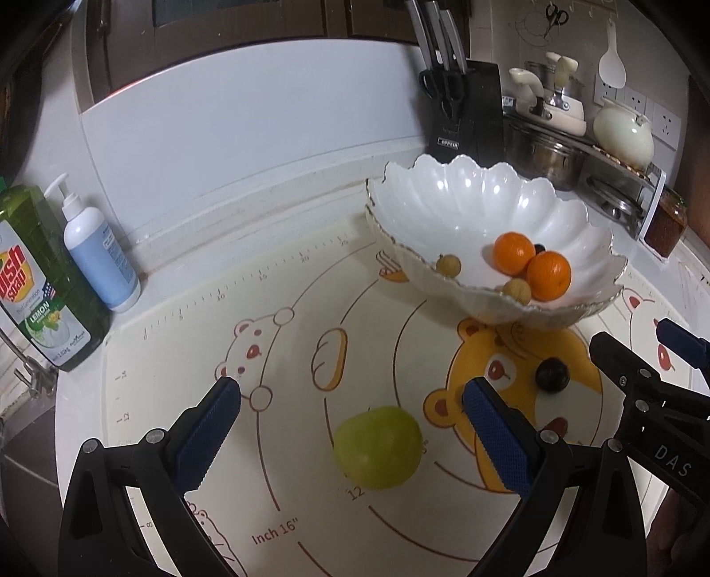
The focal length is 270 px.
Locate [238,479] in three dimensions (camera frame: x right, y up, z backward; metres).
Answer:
(-0.075, -0.117, -0.141)

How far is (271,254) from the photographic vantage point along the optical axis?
30.1 centimetres

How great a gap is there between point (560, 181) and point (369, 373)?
0.576m

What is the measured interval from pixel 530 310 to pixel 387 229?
15.7 centimetres

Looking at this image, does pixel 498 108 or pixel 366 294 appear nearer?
pixel 366 294

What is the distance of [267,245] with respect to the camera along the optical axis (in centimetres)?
31.4

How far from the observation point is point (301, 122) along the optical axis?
1.050 ft

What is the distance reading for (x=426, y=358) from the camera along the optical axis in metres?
0.199

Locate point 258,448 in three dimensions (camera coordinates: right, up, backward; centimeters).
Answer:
(-6.2, -9.9, -15.7)

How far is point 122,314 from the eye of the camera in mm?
250

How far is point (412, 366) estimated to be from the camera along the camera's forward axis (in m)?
0.194

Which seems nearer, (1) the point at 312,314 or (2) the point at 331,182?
(1) the point at 312,314

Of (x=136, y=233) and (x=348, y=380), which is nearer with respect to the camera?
(x=348, y=380)

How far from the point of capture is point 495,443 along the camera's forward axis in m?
0.074

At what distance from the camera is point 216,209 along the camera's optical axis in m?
0.316

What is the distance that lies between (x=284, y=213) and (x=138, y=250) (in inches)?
8.52

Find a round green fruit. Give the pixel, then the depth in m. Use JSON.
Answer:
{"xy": [377, 447], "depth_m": 0.117}

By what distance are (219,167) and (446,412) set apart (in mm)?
369
